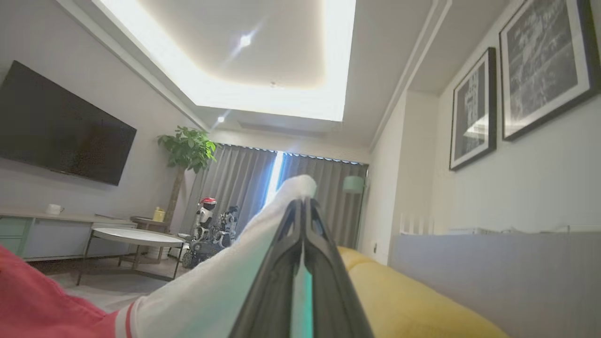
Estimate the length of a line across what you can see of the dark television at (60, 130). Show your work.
Physical size ~ 73.4 cm
Endpoints: (48, 169), (73, 93)
Size in the image = sqrt((73 - 48)**2 + (169 - 93)**2) = 80 px
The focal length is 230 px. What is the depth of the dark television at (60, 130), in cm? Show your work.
Distance from the camera = focal length * physical size / size in the image = 230 * 73.4 / 80 = 211.0 cm
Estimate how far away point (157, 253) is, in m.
3.067
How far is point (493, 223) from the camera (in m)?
1.071
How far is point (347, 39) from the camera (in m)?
2.036
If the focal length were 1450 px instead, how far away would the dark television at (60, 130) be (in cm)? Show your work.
Distance from the camera = focal length * physical size / size in the image = 1450 * 73.4 / 80 = 1330.4 cm
